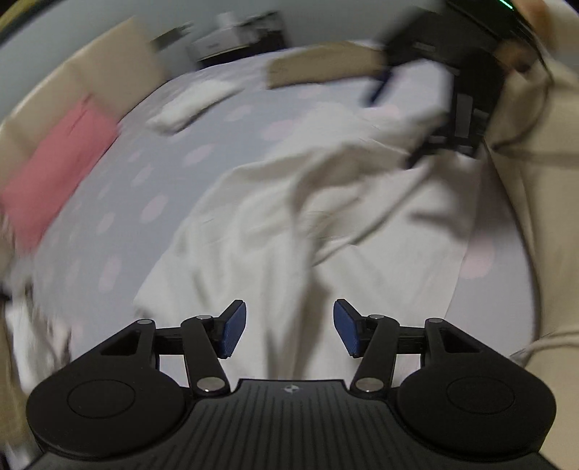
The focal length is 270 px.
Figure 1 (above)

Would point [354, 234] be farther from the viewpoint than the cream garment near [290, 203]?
no
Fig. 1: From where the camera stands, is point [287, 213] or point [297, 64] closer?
point [287, 213]
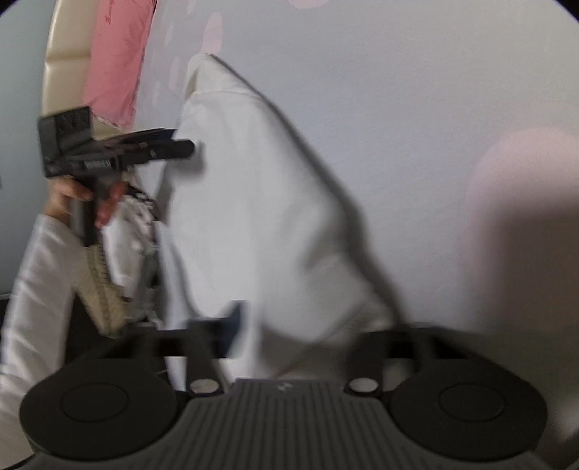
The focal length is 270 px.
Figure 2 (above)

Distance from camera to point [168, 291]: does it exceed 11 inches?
yes
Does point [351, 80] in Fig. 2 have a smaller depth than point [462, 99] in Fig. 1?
yes
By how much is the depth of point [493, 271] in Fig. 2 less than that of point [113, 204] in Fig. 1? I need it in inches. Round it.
18 inches
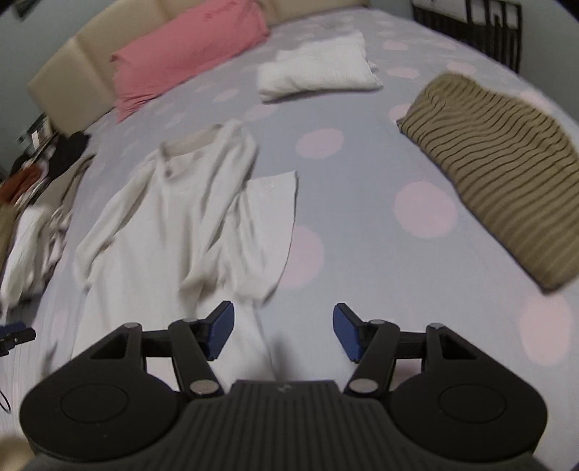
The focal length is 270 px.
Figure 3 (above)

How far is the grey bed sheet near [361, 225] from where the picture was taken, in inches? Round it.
10 inches
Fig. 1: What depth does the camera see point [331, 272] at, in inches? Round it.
11 inches
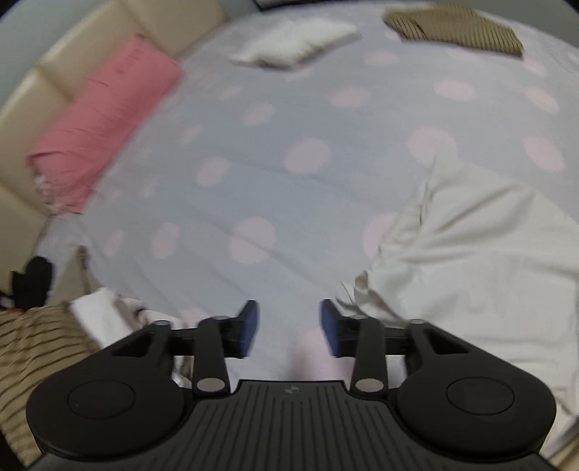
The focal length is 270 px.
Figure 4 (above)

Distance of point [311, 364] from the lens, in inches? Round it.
10 inches
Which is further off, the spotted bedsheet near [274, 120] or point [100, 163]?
point [100, 163]
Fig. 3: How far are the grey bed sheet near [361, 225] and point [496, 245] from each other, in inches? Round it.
5 inches
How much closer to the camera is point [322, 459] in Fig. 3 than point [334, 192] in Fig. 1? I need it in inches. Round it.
11 inches
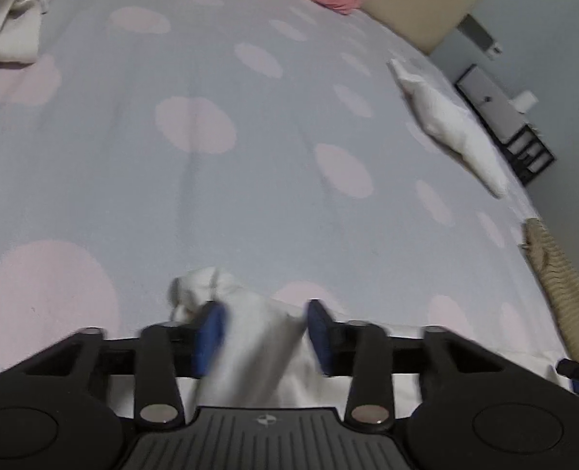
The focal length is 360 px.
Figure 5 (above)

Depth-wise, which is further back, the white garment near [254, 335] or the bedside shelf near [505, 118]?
the bedside shelf
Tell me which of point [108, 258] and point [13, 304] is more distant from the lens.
point [108, 258]
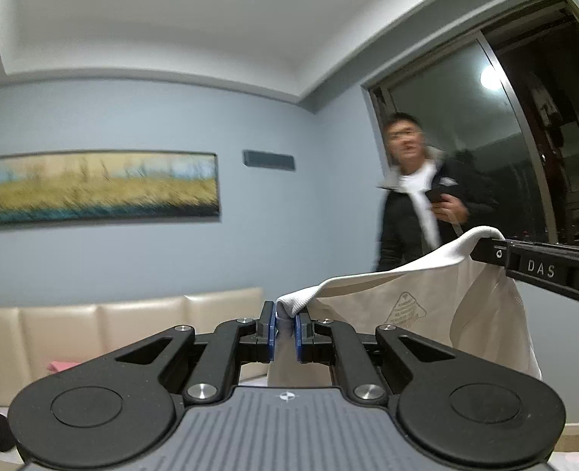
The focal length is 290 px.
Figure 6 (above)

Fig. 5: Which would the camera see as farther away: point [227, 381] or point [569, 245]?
point [569, 245]
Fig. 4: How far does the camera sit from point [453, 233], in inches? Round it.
9 inches
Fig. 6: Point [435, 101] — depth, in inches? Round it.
55 inches
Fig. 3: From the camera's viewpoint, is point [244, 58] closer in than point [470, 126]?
no
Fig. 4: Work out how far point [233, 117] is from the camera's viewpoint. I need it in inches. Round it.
20 inches
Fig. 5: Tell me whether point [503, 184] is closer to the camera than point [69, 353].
no
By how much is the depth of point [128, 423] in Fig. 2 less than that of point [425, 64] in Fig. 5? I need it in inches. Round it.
41 inches
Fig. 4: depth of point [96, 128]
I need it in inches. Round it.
27 inches
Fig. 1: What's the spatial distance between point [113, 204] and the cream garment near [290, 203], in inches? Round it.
19 inches
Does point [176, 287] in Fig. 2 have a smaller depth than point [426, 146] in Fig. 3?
no
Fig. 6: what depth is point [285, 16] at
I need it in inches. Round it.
58 inches
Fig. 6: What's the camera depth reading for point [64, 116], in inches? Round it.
45 inches
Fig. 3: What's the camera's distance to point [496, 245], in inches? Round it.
8 inches
